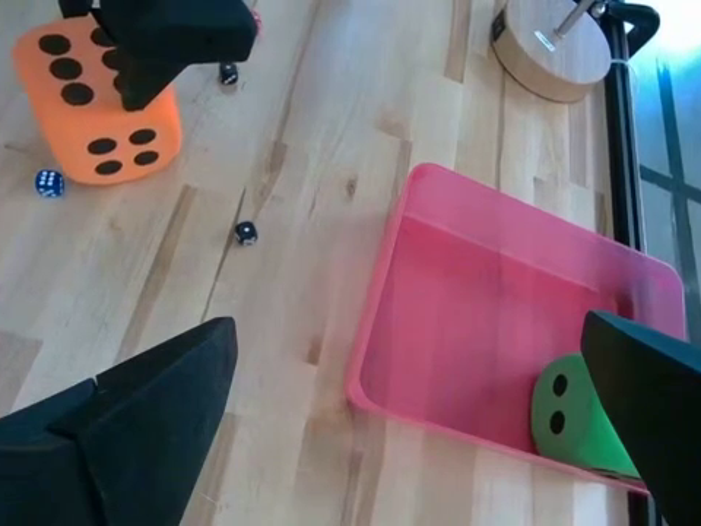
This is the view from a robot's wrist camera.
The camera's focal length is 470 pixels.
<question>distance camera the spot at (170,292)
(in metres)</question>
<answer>0.343 metres.</answer>
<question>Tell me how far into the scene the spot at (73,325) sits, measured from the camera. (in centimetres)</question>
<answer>31.9 centimetres.</answer>
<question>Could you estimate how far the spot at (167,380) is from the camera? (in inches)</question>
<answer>3.1 inches.</answer>
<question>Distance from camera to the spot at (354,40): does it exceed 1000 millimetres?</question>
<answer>No.</answer>
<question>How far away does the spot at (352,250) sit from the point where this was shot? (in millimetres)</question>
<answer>392 millimetres.</answer>
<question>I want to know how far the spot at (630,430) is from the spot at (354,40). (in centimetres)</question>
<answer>46.5 centimetres.</answer>
